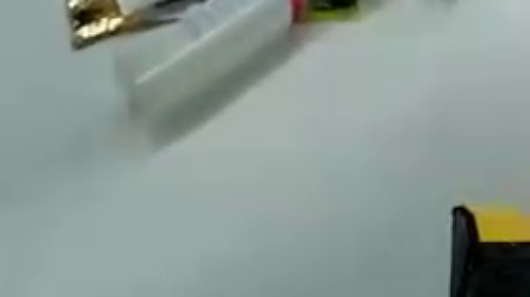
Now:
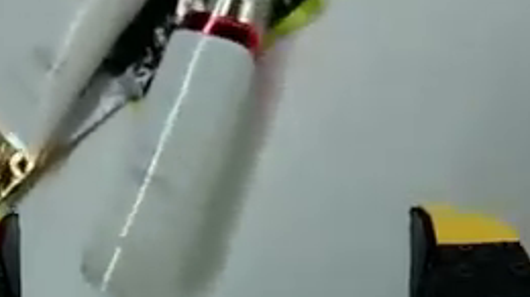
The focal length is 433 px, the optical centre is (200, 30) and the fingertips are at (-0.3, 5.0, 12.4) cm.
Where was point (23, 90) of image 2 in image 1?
out of view
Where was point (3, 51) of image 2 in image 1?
out of view
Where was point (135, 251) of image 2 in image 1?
[157, 79]
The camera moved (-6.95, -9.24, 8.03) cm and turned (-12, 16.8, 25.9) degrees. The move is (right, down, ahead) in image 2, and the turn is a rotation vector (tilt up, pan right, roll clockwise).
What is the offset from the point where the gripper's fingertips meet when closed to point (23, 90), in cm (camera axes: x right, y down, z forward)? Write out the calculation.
In image 1: out of view, so can't triangulate
Depth by eye ≈ 21.4 cm
Right of the camera ≈ -9.4 cm
Down from the camera ≈ 3.2 cm
From the fingertips = (right, down, depth) - fingertips = (-9.4, 3.2, 21.4) - (-0.3, 5.0, 12.4) = (-9.1, -1.8, 9.0) cm
Between the fingers? no
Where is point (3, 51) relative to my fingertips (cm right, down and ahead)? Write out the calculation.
In image 1: out of view, so can't triangulate
Depth by eye ≈ 25.4 cm
Right of the camera ≈ -12.6 cm
Down from the camera ≈ 1.3 cm
From the fingertips = (right, down, depth) - fingertips = (-12.6, 1.3, 25.4) - (-0.3, 5.0, 12.4) = (-12.3, -3.7, 13.0) cm
Between the fingers? no
